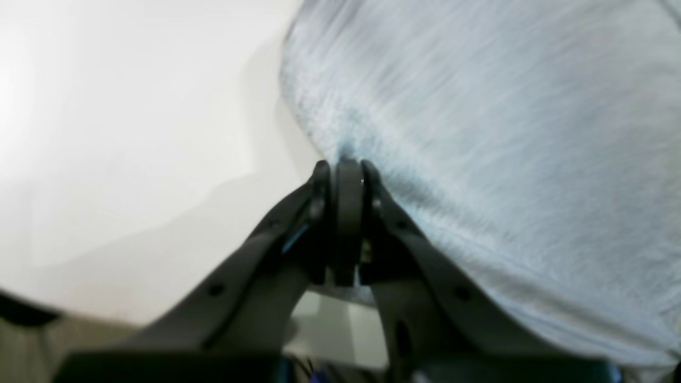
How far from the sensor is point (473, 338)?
52mm

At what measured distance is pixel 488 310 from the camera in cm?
5.9

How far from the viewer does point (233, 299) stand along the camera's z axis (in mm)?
61

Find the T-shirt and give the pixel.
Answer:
(505, 159)
